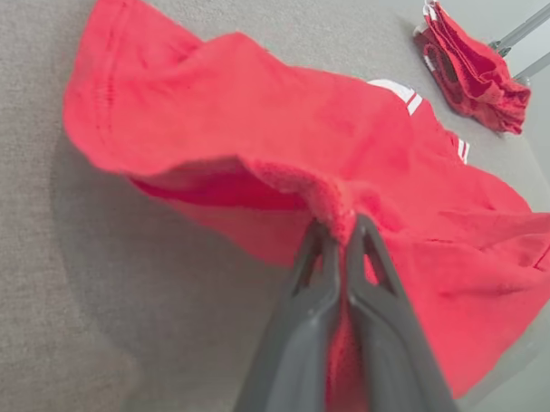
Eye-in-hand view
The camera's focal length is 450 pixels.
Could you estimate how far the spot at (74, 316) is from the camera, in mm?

214

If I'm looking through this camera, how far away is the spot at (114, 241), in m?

0.232

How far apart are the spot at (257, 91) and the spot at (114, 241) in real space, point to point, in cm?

11.7

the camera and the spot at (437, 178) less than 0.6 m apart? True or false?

True.

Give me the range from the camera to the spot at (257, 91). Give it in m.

0.277

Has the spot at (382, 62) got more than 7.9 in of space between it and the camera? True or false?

True.

